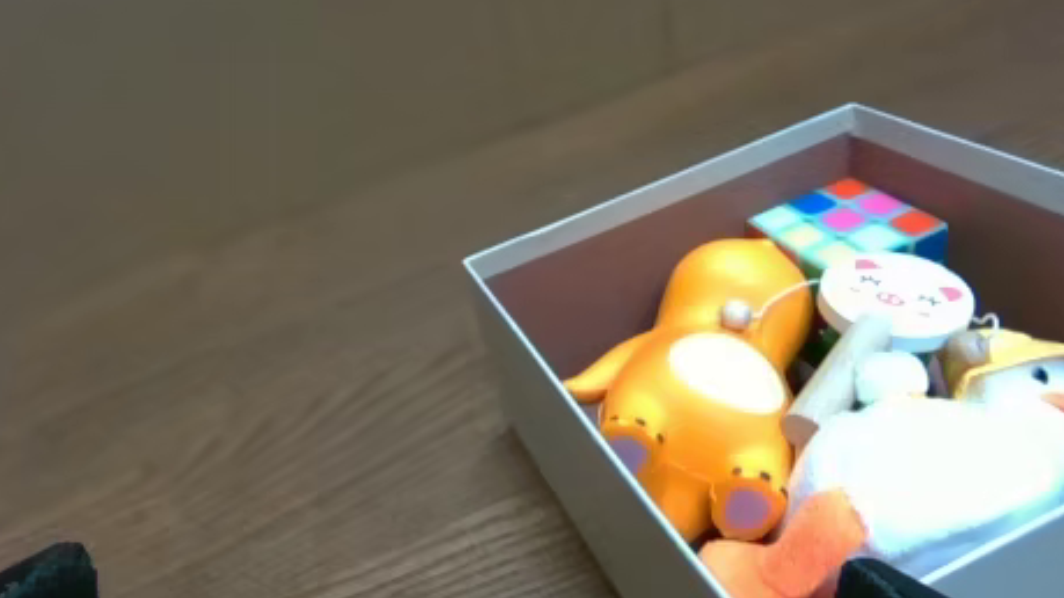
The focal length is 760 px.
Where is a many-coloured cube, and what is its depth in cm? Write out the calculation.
Position in the image: (840, 221)
Edges: (767, 236), (928, 215)
Apparent size = √((928 − 767)² + (236 − 215)²) = 162 px
Actual size ≈ 6.4 cm
Depth = focal length × actual size / apparent size = 760 × 6.4 / 162 = 30.0 cm
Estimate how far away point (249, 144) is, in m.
0.556
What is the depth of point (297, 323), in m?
0.466
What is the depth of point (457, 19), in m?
0.551
